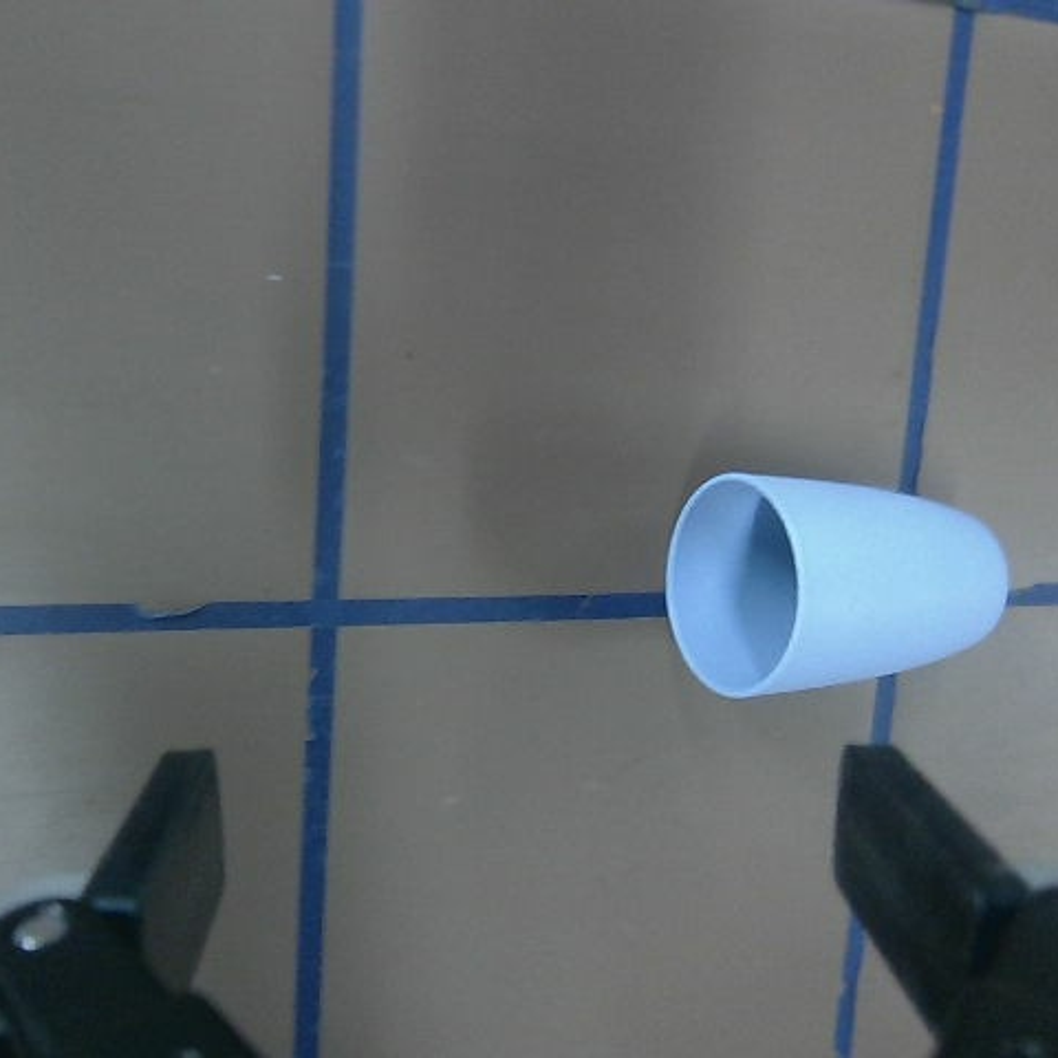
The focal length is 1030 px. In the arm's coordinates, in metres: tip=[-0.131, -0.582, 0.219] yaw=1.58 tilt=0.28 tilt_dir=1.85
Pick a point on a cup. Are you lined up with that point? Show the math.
Cup: at (803, 583)
Going straight down, the gripper lands at: (335, 558)
Error right in the image ~ 0.139 m
Error up in the image ~ -0.004 m
Image right, in the arm's axes = (cos(yaw), sin(yaw)) = (cos(1.58), sin(1.58)) = (-0.009, 1.000)
Image up, in the arm's axes = (-sin(yaw), cos(yaw)) = (-1.000, -0.009)
Move = error right * image right + error up * image up = 0.139 * (-0.009, 1.000) + (-0.004) * (-1.000, -0.009) = (0.003, 0.139) m
Goal = tip + move = (-0.131, -0.582) + (0.003, 0.139) = (-0.128, -0.443) m
Distance to move = sqrt(0.003**2 + 0.139**2) = 0.139 m
Lined up (within 0.02 m)? 0.139 >= 0.02, so no
